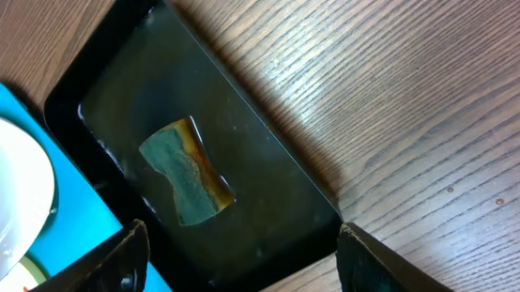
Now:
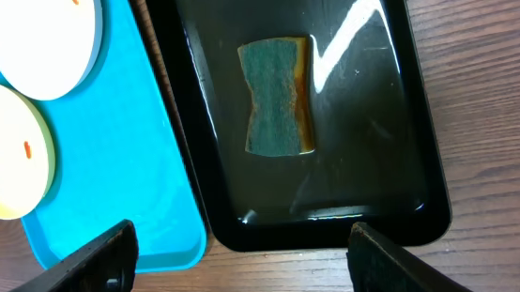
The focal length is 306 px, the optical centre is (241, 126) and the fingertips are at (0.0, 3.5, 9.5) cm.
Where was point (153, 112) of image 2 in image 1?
[106, 219]
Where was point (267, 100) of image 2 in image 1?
[175, 180]
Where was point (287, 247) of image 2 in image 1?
[259, 289]
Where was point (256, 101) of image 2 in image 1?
[172, 182]
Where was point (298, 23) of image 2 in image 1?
[178, 108]
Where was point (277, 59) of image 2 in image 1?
[167, 146]
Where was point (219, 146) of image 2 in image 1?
[166, 227]
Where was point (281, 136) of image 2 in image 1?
[198, 203]
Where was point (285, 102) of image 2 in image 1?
[190, 174]
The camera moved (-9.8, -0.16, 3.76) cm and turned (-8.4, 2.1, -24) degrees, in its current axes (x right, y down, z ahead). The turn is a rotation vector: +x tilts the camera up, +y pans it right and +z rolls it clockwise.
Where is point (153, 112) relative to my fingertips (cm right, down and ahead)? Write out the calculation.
In image 1: (106, 219)
Lens distortion: small
Corrected for the turn = (106, 219) rotated by (8.4, -2.1, 24) degrees = (78, 110)
Disparity in x = 78 - 153 = -75 px
Pixels from centre = 78 - 241 = -163 px
Depth = (focal length * move right - pixels from centre * move ahead) / disparity = (306 * (-9.8) - (-163) * 3.76) / (-75) = (-2998.8 - (-612.88)) / (-75) = -2385.92 / (-75) = 31.8 cm
Right of the camera = (x - centre x) * depth / focal length = (153 - 241) * 31.8 / 306 = -9.1 cm
Down from the camera = (y - centre y) * depth / focal length = (112 - 126) * 31.8 / 306 = -1.5 cm
From the fingertips = (right, down, depth) - fingertips = (-9.1, -1.5, 31.8) - (0.0, 3.5, 9.5) = (-9.1, -5.0, 22.3) cm
Between the fingers? no
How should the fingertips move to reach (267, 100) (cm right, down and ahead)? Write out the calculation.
In image 1: (175, 180)
Lens distortion: small
Corrected for the turn = (175, 180) rotated by (8.4, -2.1, 24) degrees = (157, 102)
Disparity in x = 157 - 267 = -110 px
Pixels from centre = 157 - 241 = -84 px
Depth = (focal length * move right - pixels from centre * move ahead) / disparity = (306 * (-9.8) - (-84) * 3.76) / (-110) = (-2998.8 - (-315.84)) / (-110) = -2682.96 / (-110) = 24.4 cm
Right of the camera = (x - centre x) * depth / focal length = (267 - 241) * 24.4 / 306 = 2.1 cm
Down from the camera = (y - centre y) * depth / focal length = (100 - 126) * 24.4 / 306 = -2.1 cm
From the fingertips = (right, down, depth) - fingertips = (2.1, -2.1, 24.4) - (0.0, 3.5, 9.5) = (2.1, -5.6, 14.9) cm
Between the fingers? no
